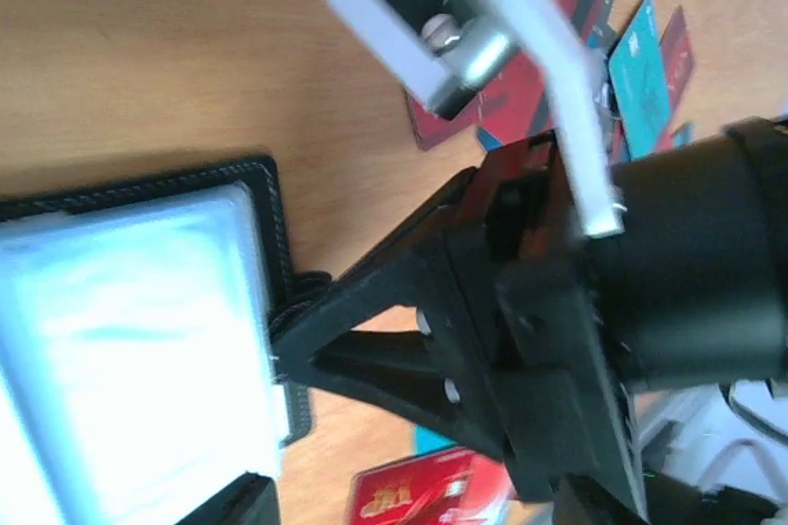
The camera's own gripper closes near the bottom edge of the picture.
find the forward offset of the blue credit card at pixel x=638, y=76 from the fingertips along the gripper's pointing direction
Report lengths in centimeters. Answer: Approx. 25.9 centimeters
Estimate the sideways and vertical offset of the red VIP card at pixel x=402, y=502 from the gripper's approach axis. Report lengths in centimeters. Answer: Left: 0.7 centimeters / down: 12.7 centimeters
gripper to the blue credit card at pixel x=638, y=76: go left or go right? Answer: Right
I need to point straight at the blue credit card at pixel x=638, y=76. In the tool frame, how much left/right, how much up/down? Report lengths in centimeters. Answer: Right: 12.2 centimeters / up: 6.0 centimeters
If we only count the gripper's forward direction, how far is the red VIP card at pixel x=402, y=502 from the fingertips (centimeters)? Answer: Approx. 12.6 centimeters
